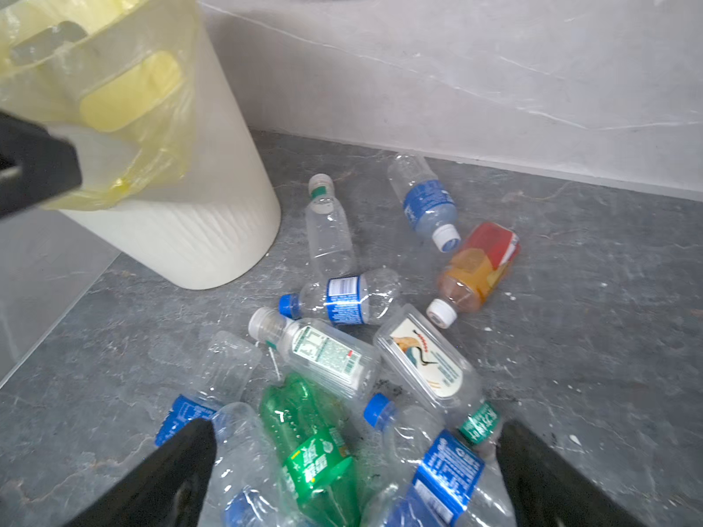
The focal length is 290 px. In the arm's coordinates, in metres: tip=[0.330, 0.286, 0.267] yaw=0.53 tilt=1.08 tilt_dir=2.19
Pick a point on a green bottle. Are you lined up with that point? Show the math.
Green bottle: at (317, 462)
Going straight down, the gripper lands at: (391, 464)
Offset right in the image ≈ -0.065 m
Offset up in the image ≈ 0.001 m
Image right, in the arm's axes = (cos(yaw), sin(yaw)) = (cos(0.53), sin(0.53)) = (0.863, 0.506)
Image up, in the arm's axes = (-sin(yaw), cos(yaw)) = (-0.506, 0.863)
Move = offset right * image right + offset up * image up = -0.065 * (0.863, 0.506) + 0.001 * (-0.506, 0.863) = (-0.057, -0.032) m
Goal = tip + move = (0.330, 0.286) + (-0.057, -0.032) = (0.273, 0.254) m
Distance to move = sqrt((-0.057)^2 + (-0.032)^2) = 0.065 m
Lined up (within 0.02 m)? 0.065 >= 0.02, so no
